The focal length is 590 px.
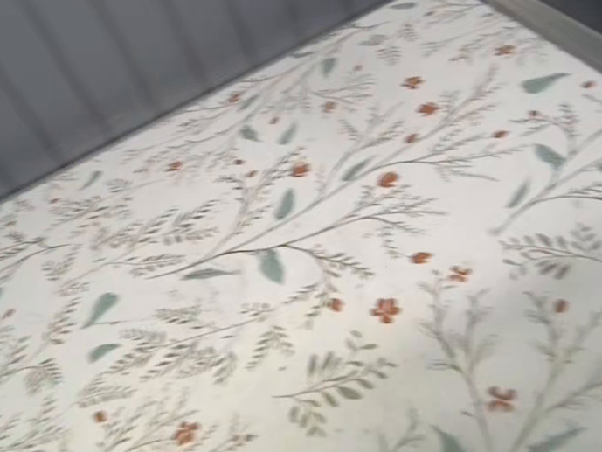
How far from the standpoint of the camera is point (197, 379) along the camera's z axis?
0.346m

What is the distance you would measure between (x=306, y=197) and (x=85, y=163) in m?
0.263

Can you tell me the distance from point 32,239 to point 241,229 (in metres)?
0.208

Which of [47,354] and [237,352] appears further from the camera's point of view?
[47,354]

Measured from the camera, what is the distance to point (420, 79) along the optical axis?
47.4 centimetres

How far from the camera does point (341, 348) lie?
327mm

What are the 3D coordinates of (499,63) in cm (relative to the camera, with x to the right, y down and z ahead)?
(15.2, -11.7, 45.1)

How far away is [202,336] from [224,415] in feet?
0.194

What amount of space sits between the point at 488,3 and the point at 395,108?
15.2cm

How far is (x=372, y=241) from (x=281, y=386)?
0.104m

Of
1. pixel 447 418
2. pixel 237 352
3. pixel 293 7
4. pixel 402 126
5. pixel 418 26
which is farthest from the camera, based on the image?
pixel 293 7

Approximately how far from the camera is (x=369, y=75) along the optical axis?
0.506 meters

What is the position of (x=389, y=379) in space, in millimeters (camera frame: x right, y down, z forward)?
(45, 74, 304)

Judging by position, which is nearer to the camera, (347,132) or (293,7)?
(347,132)

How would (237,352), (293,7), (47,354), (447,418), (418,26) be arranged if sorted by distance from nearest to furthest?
(447,418), (237,352), (47,354), (418,26), (293,7)

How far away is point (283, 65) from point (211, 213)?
7.52 inches

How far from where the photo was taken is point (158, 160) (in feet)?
1.735

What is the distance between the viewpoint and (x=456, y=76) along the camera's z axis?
45.9 cm

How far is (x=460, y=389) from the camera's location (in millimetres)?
287

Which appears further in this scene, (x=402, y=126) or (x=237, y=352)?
(x=402, y=126)

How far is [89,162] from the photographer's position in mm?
568

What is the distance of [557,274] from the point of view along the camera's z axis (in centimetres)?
31.1

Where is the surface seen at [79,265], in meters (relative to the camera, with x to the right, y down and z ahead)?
(-0.175, 0.029, 0.462)
